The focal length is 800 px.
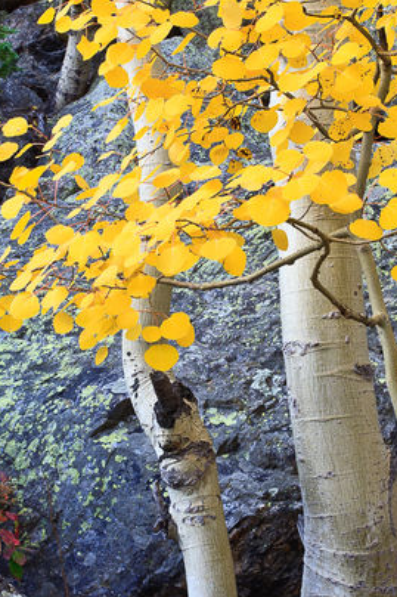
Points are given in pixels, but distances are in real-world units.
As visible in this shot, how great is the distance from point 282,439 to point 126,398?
31.2 inches

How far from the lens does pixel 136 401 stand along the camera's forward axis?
2745mm

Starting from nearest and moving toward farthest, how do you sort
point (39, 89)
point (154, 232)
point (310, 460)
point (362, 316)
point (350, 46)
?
point (154, 232)
point (350, 46)
point (362, 316)
point (310, 460)
point (39, 89)

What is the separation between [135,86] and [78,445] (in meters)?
1.90

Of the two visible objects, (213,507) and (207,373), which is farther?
(207,373)

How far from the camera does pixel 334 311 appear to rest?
2.37 metres

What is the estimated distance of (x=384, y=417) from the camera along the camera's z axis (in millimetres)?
3278

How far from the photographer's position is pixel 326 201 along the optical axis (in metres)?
1.35

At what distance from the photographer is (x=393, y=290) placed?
3.69m

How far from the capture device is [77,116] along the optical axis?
261 inches

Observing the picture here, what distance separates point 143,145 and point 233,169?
46cm

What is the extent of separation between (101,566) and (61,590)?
22 cm

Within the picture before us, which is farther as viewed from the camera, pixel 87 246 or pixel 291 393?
pixel 291 393

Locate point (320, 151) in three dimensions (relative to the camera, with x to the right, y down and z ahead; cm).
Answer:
(21, -25, 137)

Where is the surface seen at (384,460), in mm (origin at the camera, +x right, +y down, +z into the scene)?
(571, 496, 2394)

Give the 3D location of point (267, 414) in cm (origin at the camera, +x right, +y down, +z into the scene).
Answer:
(31, 51, 349)

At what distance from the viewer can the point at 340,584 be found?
2325mm

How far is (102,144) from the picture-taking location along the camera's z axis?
20.1 feet

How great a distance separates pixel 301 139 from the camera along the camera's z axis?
62.1 inches

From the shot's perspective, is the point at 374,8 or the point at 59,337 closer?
the point at 374,8

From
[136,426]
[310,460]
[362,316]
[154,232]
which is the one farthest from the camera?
[136,426]

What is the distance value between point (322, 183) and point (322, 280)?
1158 millimetres

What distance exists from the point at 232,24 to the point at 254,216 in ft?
2.00
